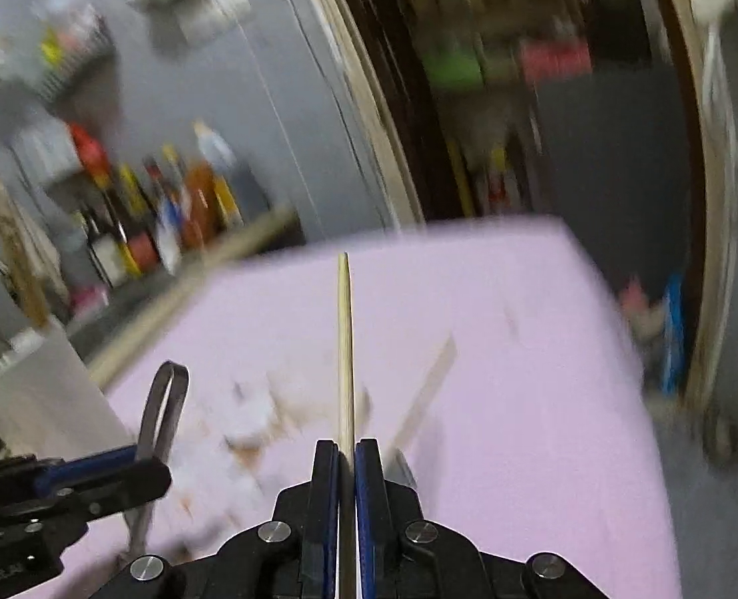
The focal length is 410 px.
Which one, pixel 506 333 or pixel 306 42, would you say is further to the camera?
pixel 306 42

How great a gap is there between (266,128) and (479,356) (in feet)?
2.439

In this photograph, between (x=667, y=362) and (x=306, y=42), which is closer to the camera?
(x=306, y=42)

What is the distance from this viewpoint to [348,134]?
78.6 cm

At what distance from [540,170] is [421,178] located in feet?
1.554

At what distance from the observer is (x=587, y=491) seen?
14.4 centimetres

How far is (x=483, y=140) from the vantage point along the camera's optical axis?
1860 mm

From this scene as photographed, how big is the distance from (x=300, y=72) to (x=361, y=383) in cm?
70.6

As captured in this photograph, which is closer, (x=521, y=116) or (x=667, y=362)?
(x=667, y=362)

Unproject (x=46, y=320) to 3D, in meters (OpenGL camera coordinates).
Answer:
(-0.212, -0.007, -0.209)

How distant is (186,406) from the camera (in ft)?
1.008

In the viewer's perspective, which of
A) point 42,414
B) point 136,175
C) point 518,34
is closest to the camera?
point 42,414

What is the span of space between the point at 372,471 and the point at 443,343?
189 mm

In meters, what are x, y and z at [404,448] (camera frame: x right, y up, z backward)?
(0.020, -0.078, -0.206)

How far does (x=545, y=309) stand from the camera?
27.4 cm

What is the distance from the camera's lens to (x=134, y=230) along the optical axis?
80.6 cm

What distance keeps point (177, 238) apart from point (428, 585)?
880 mm

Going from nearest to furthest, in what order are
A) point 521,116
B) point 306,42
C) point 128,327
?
point 128,327 < point 306,42 < point 521,116

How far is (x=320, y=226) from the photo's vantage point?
0.905m

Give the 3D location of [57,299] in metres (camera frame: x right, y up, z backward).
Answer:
(-0.748, 0.022, -0.785)

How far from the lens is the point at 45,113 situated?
77.0 centimetres

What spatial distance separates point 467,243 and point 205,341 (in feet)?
0.952

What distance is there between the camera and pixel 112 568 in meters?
0.167
